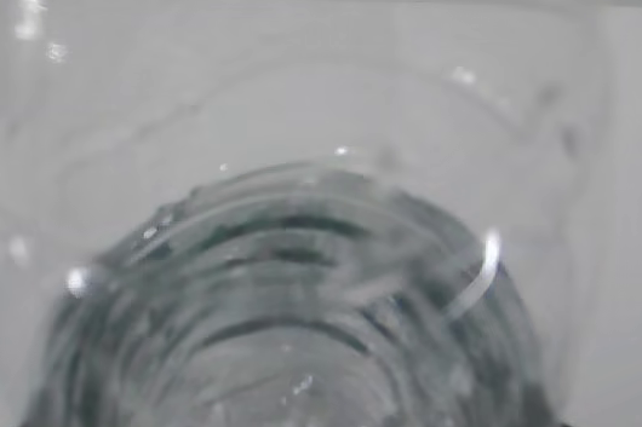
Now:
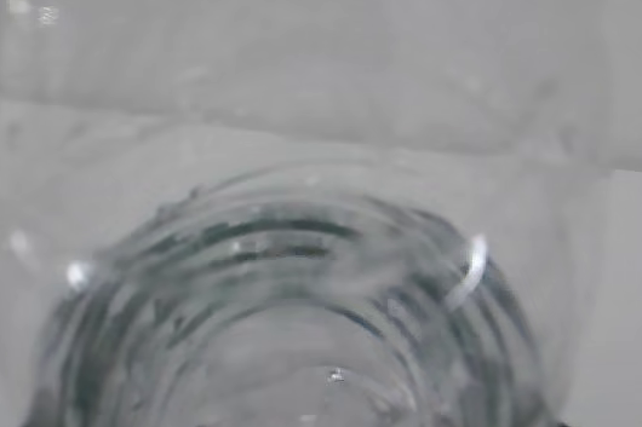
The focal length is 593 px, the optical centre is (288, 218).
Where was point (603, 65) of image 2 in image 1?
out of view
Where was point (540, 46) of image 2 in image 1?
out of view
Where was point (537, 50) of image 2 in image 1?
out of view
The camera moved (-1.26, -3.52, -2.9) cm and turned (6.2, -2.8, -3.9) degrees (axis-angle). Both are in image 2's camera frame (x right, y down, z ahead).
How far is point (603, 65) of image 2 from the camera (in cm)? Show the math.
In image 1: out of view, so can't triangulate
Depth ≈ 36.7 cm
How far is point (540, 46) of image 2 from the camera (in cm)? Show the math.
In image 1: out of view, so can't triangulate
Depth ≈ 36.9 cm
